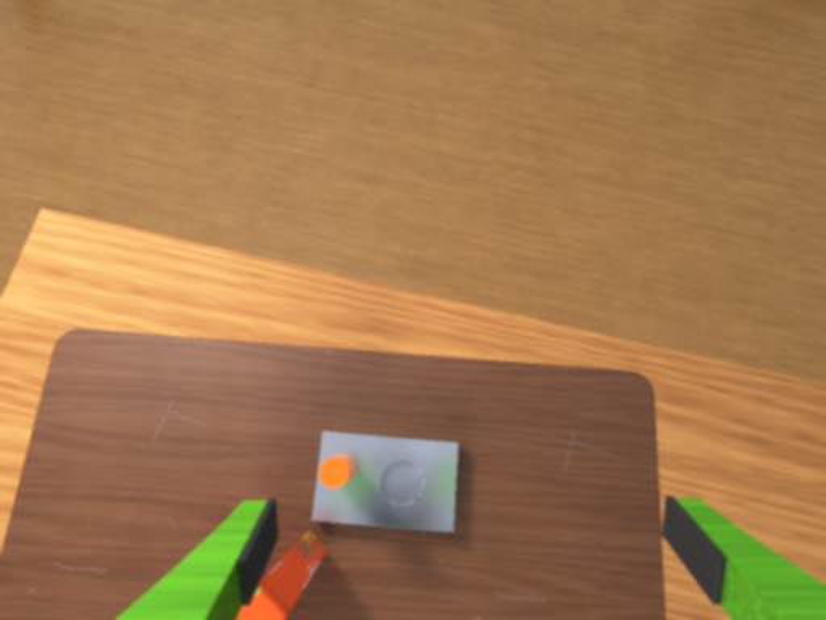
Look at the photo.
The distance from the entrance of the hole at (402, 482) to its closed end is 0.3 centimetres.
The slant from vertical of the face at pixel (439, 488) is 90 deg.
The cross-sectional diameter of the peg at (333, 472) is 1.5 centimetres.
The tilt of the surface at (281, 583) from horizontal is 90 deg.
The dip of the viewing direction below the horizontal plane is 75 deg.
